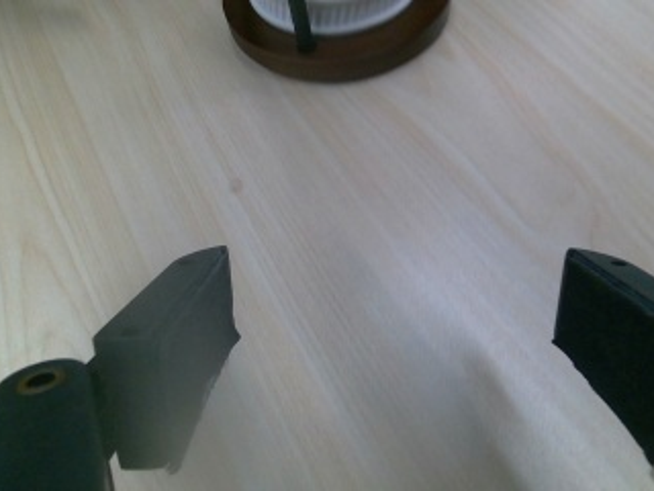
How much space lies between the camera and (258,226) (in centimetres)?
16.6

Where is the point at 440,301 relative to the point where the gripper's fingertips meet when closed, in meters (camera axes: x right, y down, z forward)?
(0.022, 0.012, 0.033)

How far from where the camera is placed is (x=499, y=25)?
197 millimetres

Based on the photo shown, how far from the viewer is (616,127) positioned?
0.542 feet

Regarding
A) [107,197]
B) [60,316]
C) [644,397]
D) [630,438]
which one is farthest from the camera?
[107,197]

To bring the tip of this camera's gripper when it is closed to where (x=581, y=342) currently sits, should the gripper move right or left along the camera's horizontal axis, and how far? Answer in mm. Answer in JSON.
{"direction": "right", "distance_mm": 35}

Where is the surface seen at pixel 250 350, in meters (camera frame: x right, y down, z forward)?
(-0.025, 0.034, 0.146)

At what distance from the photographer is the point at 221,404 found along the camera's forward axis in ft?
0.458

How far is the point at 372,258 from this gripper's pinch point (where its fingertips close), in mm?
43

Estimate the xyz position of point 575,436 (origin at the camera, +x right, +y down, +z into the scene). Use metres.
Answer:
(0.071, 0.055, 0.122)

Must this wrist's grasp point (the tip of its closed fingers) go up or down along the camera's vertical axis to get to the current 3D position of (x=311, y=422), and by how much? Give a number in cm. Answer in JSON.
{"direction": "down", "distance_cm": 4.7}

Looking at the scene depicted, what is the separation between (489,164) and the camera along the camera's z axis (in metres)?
0.165

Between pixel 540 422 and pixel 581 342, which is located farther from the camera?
pixel 540 422

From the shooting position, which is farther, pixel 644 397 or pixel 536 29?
pixel 536 29

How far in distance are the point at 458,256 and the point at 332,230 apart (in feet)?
0.150

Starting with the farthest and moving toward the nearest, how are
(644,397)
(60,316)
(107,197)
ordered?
(107,197) → (60,316) → (644,397)

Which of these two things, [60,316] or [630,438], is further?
[60,316]

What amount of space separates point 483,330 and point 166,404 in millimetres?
102

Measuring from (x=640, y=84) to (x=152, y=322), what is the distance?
202 mm

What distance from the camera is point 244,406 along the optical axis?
0.139 m

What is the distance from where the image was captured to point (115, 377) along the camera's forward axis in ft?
0.219

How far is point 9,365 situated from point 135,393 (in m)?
0.118

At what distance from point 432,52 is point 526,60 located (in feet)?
0.133

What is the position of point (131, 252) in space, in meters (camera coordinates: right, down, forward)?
(-0.071, 0.003, 0.168)

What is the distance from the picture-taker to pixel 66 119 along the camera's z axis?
20.4 centimetres

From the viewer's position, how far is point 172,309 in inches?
2.90

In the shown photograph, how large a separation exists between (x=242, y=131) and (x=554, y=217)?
0.416 ft
